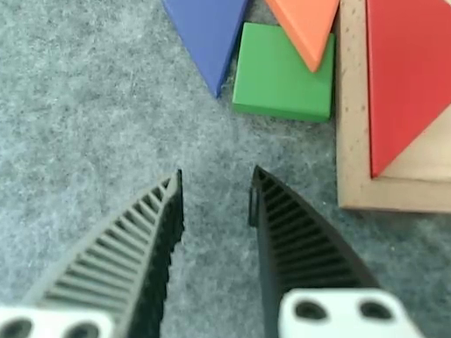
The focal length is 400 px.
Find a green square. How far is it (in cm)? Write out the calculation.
Location: (284, 79)
Endpoints: (237, 66), (332, 79)
Size in the image = √((332 - 237)² + (79 - 66)²) = 96 px
True size ≈ 3.4 cm
Depth = focal length · true size / size in the image = 400 · 3.4 / 96 = 14.2 cm
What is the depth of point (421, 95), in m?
0.13
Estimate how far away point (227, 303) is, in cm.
13.5
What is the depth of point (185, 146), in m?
0.15
